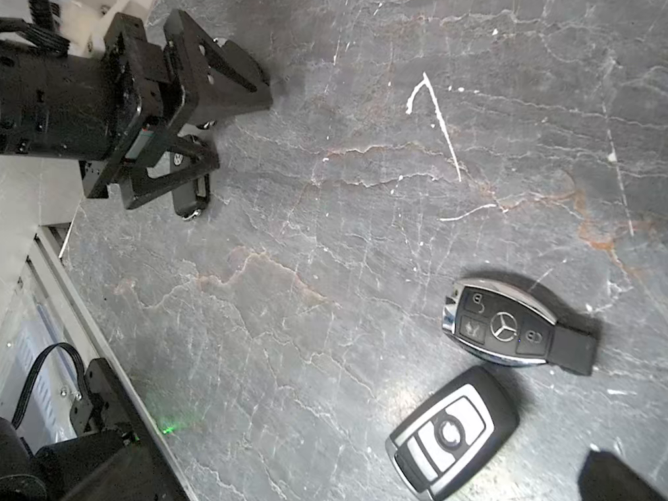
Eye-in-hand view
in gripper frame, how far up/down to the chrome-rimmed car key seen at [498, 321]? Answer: 5.2 cm down
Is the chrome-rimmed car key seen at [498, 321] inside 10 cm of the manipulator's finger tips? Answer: No
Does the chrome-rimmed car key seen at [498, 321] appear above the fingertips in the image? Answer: Yes
